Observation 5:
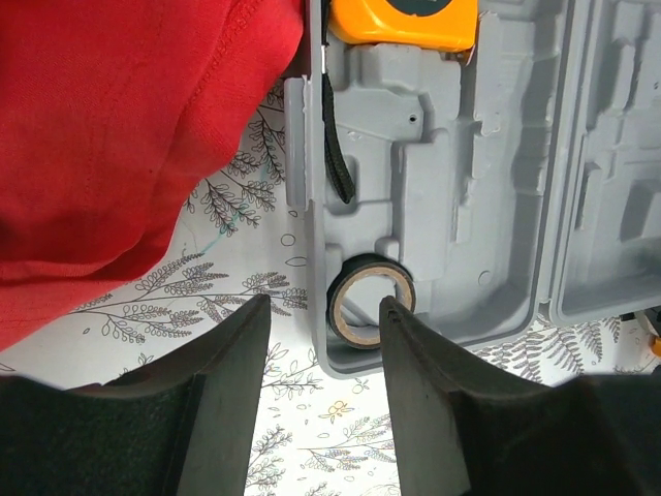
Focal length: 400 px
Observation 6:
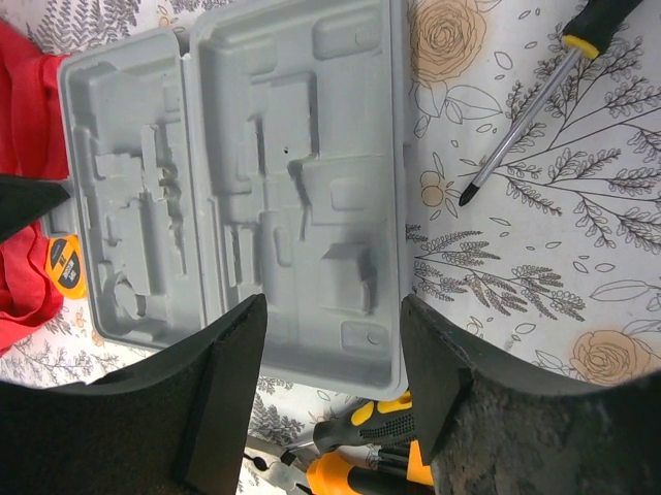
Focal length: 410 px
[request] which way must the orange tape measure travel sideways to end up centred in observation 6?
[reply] right
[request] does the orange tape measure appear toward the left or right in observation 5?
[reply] right
